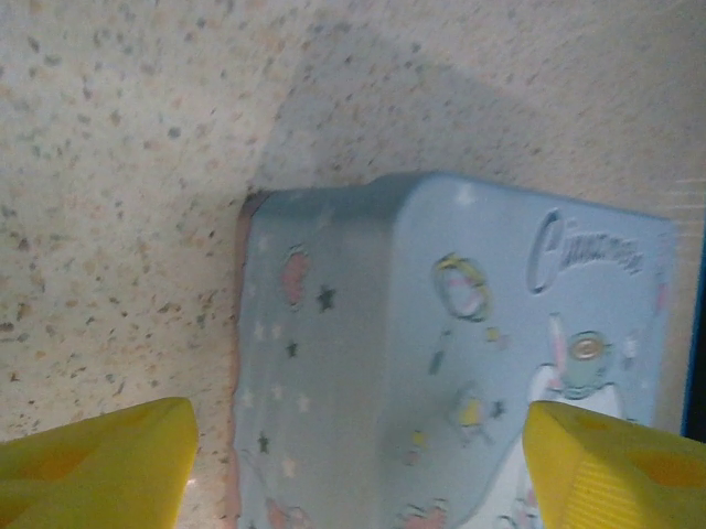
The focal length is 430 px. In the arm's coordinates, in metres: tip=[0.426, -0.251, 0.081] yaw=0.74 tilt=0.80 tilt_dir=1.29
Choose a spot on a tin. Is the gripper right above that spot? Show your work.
Tin: pixel (441, 353)
Where the gripper would land: (358, 421)
Error right in the image ~ 0.013 m
Error up in the image ~ 0.015 m
Image right, in the arm's axes = (cos(yaw), sin(yaw)) = (cos(0.74), sin(0.74)) = (0.738, 0.674)
Image up, in the arm's axes = (-sin(yaw), cos(yaw)) = (-0.674, 0.738)
Move = error right * image right + error up * image up = 0.013 * (0.738, 0.674) + 0.015 * (-0.674, 0.738) = (-0.001, 0.020) m
New position = tip + move = (0.426, -0.251) + (-0.001, 0.020) = (0.425, -0.231) m
Distance to move = sqrt((-0.001)**2 + 0.020**2) = 0.02002 m
Lined up (within 0.02 m)? 0.02002 >= 0.02, so no
